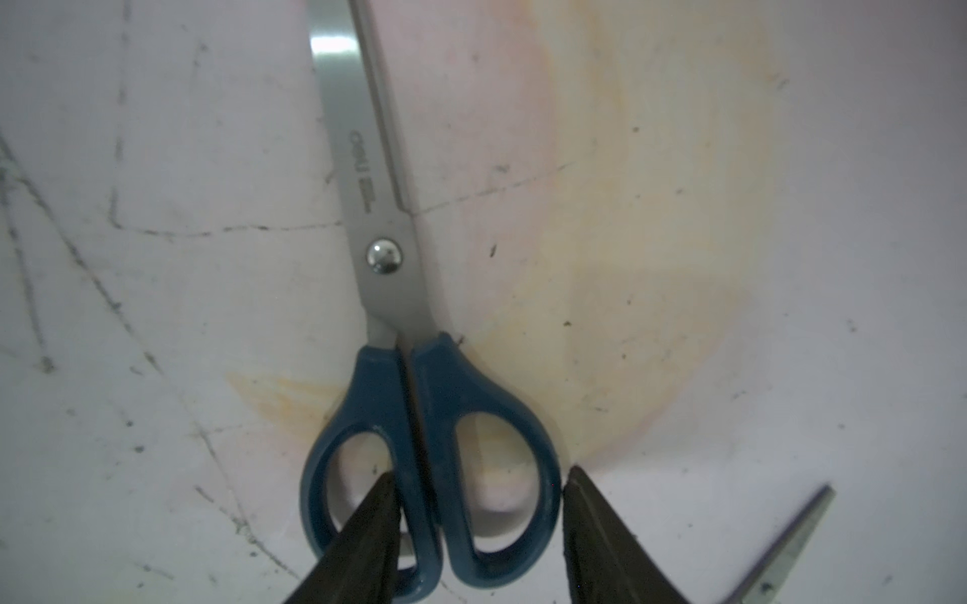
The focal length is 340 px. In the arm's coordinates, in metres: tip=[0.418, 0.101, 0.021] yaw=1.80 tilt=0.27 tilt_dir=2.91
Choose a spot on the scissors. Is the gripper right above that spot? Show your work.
Scissors: pixel (418, 386)
Going straight down, the gripper lands at: (479, 484)
Error right in the image ≈ -0.016 m
Error up in the image ≈ 0.032 m
Image right, in the arm's axes = (cos(yaw), sin(yaw)) = (cos(1.80), sin(1.80)) = (-0.227, 0.974)
Image up, in the arm's axes = (-sin(yaw), cos(yaw)) = (-0.974, -0.227)
Move = error right × image right + error up × image up = -0.016 × (-0.227, 0.974) + 0.032 × (-0.974, -0.227) = (-0.028, -0.023) m
Target = tip + move = (0.418, 0.101) + (-0.028, -0.023) = (0.390, 0.078) m
Length of the move = √((-0.028)² + (-0.023)²) = 0.036 m
Lined up (within 0.02 m)? 0.036 ≥ 0.02, so no
